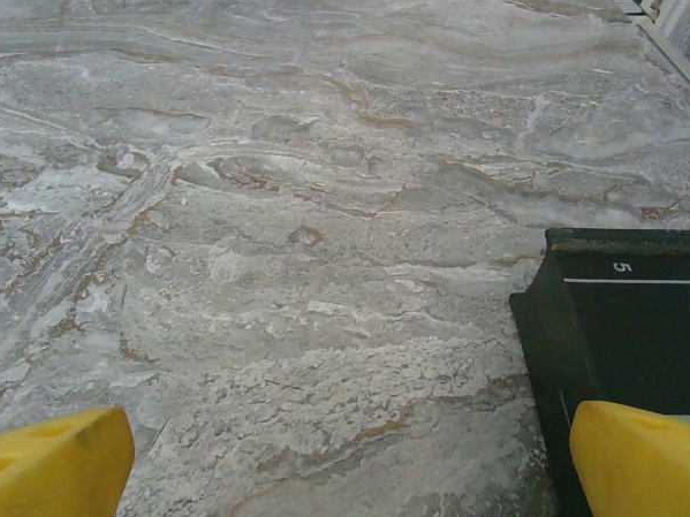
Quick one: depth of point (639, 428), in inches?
~3.0 inches
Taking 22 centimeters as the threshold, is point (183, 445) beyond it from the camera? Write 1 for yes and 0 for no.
0
